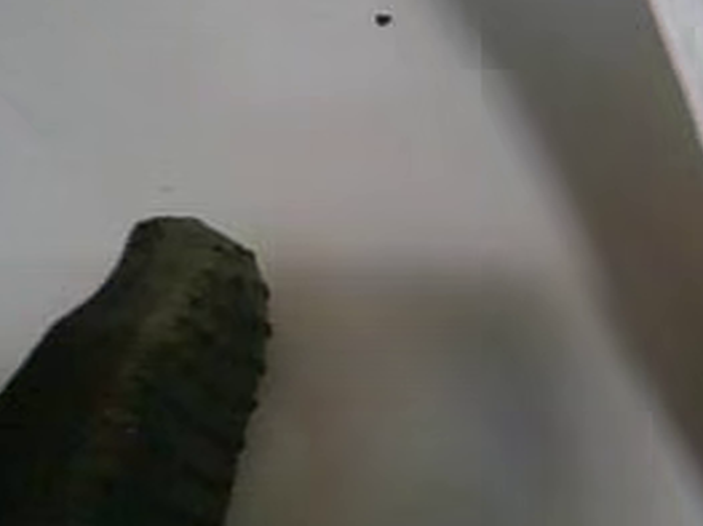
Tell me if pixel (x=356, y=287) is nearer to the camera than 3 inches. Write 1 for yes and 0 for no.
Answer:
0
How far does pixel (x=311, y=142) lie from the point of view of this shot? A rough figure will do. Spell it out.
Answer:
Five inches.
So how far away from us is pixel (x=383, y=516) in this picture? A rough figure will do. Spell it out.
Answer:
Four inches.
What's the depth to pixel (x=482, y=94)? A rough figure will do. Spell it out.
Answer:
Five inches.
